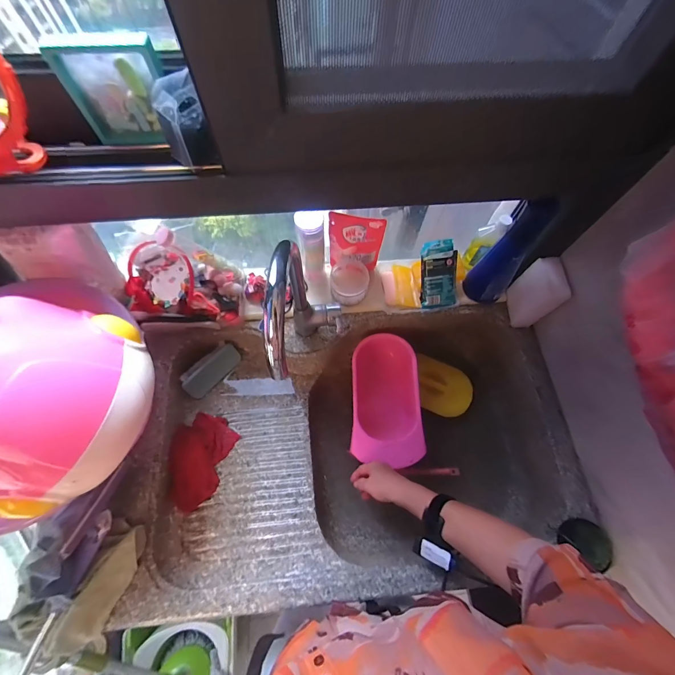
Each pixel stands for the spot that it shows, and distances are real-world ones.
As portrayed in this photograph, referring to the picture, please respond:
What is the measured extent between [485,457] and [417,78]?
84.8cm

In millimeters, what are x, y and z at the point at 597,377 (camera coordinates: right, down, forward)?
(443, 67, 554)

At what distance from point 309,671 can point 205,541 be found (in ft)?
1.164

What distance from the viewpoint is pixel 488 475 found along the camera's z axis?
2.507 feet

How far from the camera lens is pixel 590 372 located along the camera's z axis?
0.574 metres

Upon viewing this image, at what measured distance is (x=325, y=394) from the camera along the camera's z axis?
805 millimetres

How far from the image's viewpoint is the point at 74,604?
494 millimetres

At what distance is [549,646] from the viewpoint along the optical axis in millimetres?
279

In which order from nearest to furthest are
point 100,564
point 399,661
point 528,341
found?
1. point 399,661
2. point 100,564
3. point 528,341

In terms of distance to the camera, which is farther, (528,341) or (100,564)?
(528,341)

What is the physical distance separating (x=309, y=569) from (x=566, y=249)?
0.738 meters

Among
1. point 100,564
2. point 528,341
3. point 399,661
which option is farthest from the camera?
point 528,341

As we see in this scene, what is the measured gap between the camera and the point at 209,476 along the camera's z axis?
641 millimetres

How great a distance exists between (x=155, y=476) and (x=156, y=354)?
24.2 centimetres

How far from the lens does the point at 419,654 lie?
0.890 feet

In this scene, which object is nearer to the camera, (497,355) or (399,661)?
(399,661)

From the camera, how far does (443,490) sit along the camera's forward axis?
758 mm

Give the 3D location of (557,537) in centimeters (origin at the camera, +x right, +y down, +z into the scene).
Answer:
(38.4, 35.0, 56.9)

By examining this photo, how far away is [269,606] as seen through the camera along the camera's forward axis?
1.723 ft

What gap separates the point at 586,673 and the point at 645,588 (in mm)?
414

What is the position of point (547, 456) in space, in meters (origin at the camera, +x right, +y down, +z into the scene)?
(0.419, 0.239, 0.651)

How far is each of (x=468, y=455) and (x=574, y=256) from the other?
49.1 centimetres

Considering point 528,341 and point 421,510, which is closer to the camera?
point 421,510
